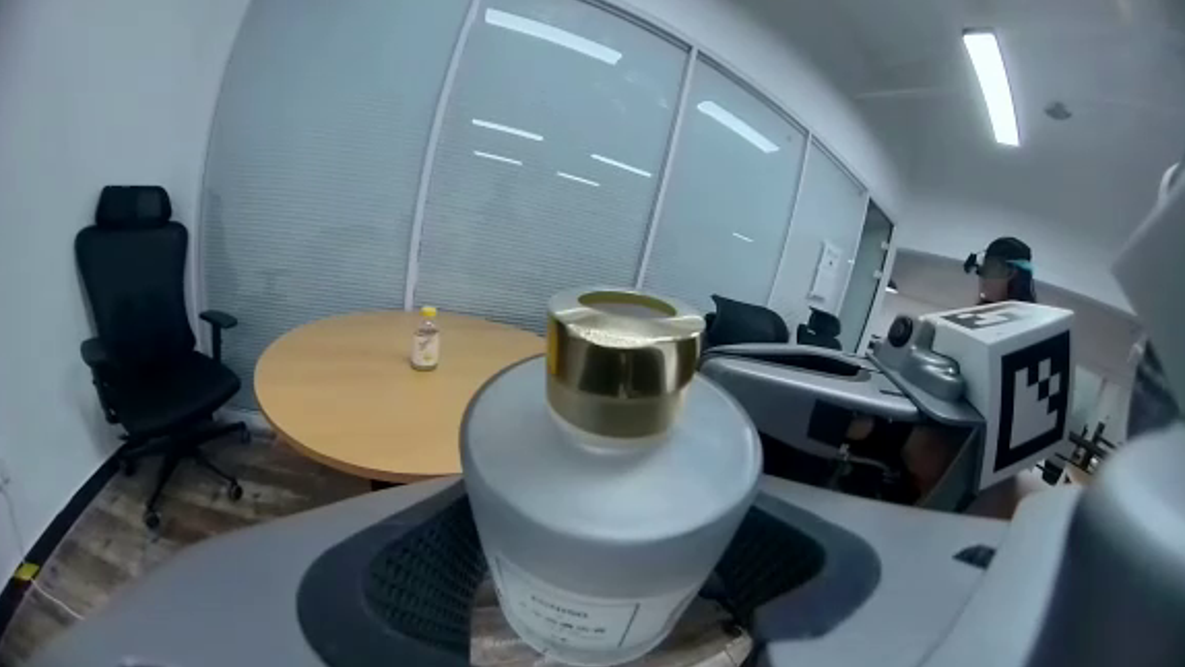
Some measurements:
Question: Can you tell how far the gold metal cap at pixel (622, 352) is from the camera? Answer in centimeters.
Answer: 3.6 centimeters

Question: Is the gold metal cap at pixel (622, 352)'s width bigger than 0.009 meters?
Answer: yes

